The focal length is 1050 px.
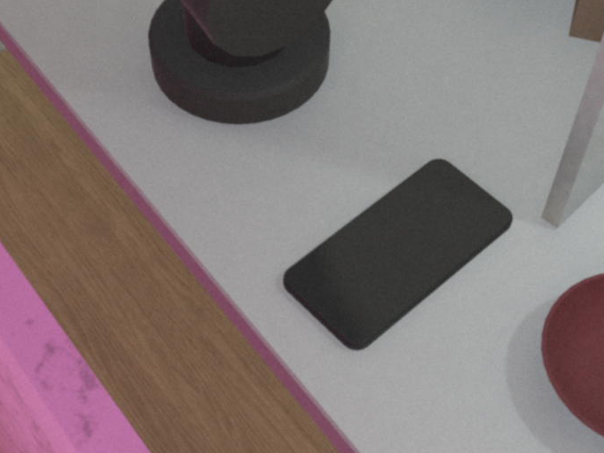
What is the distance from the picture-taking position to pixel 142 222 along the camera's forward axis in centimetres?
177.4

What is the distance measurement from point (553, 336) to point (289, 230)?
7.65 inches

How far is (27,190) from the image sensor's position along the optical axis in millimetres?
1810

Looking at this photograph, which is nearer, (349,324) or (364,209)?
(349,324)

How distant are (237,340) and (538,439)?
102.7 centimetres

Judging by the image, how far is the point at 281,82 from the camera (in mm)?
773

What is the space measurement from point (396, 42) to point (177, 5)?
177 mm

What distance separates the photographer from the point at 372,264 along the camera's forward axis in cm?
71.3

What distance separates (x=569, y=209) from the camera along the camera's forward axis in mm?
733

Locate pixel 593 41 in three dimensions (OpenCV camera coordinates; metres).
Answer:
(0.235, -0.150, 0.848)

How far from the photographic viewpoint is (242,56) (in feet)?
2.422

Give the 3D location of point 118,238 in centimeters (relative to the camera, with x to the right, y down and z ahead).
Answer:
(-30.7, 2.1, 175.4)

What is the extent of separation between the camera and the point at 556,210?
727mm

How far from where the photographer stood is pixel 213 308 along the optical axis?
1.680m

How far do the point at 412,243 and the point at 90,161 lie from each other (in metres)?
1.217
